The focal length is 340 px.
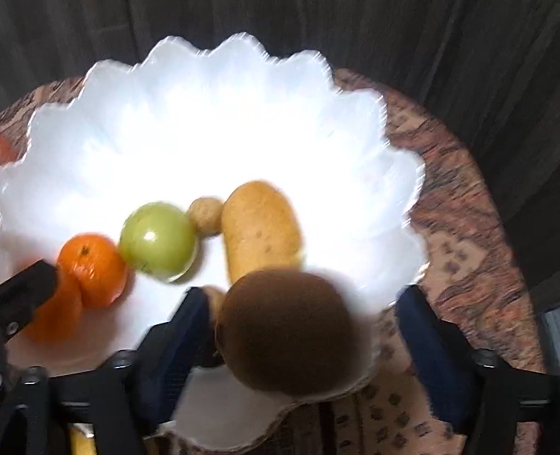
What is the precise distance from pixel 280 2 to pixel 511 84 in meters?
0.301

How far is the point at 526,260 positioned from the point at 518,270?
0.361 ft

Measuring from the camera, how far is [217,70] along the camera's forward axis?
0.252 metres

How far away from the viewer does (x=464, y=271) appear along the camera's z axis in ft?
0.720

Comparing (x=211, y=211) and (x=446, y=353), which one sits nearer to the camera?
(x=446, y=353)

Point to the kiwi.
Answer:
(289,330)

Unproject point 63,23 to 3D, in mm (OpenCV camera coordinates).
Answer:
(-309, -272, 333)

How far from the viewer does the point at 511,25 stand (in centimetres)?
26.4

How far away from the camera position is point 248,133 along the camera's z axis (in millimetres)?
255

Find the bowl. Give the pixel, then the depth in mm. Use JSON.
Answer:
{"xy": [210, 131], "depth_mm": 255}

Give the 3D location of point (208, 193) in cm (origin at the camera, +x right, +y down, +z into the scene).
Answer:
(-5.0, -2.4, 23.2)

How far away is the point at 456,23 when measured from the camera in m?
0.373

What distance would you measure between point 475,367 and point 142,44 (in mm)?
498

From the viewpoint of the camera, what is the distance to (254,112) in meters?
0.256

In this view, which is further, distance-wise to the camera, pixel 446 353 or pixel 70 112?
pixel 70 112

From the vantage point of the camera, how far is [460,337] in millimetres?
81

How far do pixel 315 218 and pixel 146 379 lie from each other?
6.46 inches

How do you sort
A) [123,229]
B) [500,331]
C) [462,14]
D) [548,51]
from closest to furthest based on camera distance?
[123,229] → [500,331] → [548,51] → [462,14]

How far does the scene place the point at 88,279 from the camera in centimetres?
16.7
